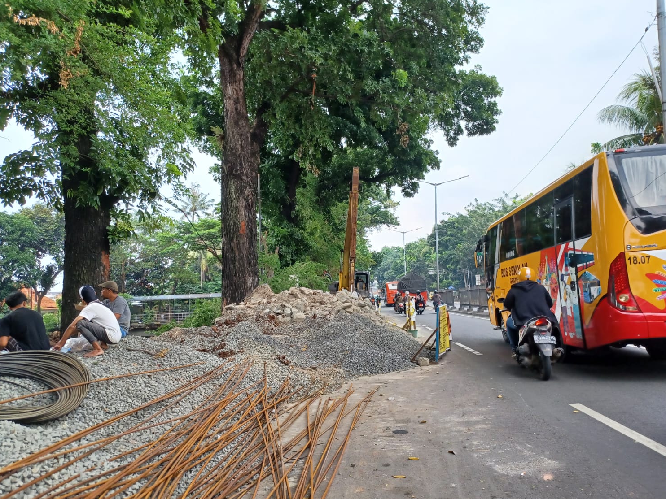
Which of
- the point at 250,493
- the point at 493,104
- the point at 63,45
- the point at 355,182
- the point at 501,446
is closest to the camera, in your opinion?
the point at 250,493

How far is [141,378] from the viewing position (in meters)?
5.43

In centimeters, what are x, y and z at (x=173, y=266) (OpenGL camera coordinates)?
(-1410, -148, -4308)

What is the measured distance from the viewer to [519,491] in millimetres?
3261

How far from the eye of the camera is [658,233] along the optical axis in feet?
21.3

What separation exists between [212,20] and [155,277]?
35.2m

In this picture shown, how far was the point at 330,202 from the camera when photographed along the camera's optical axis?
26.0m

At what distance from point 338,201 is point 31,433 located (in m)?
23.6

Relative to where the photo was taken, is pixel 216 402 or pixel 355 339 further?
pixel 355 339

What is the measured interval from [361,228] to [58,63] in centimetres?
3161

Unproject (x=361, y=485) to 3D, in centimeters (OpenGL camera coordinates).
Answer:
(20, -170, -350)

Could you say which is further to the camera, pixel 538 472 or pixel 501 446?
pixel 501 446

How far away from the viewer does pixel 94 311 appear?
6548mm

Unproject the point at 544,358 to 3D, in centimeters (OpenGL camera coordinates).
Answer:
(309, -160, -710)

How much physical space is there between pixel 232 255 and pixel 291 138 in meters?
7.27

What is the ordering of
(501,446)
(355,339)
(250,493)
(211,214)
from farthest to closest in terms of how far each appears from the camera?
(211,214) > (355,339) > (501,446) > (250,493)

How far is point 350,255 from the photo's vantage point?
14517 mm

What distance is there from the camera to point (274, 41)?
45.0 feet

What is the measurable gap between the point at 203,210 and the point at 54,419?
41381 mm

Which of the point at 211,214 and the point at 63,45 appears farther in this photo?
the point at 211,214

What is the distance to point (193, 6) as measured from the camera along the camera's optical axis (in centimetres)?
1017

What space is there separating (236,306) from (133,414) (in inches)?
323

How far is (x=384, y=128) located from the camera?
1659cm
